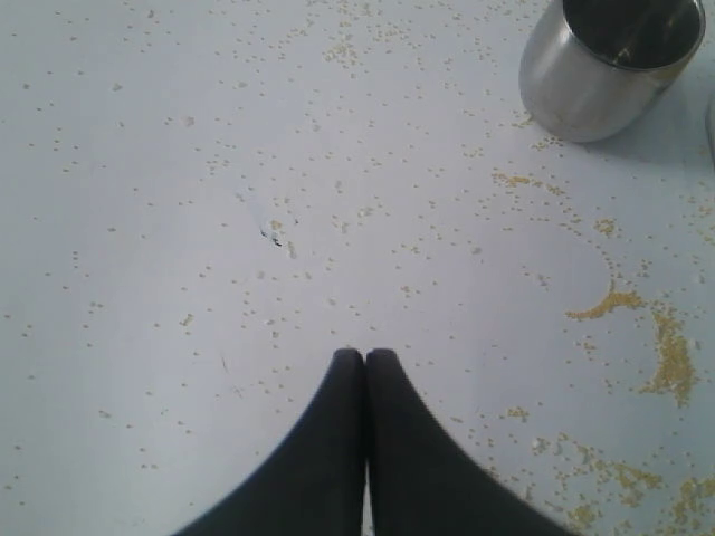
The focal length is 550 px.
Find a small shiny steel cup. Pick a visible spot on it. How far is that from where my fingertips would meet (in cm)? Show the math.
Where the fingertips would meet: pixel (364, 390), depth: about 12.0 cm
Small shiny steel cup: pixel (599, 60), depth: about 24.9 cm
Forward = object depth - fingertip depth = 24.9 - 12.0 = 12.9 cm
Right of the fingertips: about 10.7 cm
Down from the fingertips: about -11.4 cm
Total distance = sqrt(forward^2 + right^2 + down^2) = sqrt(12.9^2 + 10.7^2 + (-11.4)^2) = 20.3 cm
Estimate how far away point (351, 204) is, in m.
0.30
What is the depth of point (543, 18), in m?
0.27
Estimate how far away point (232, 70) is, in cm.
32.8
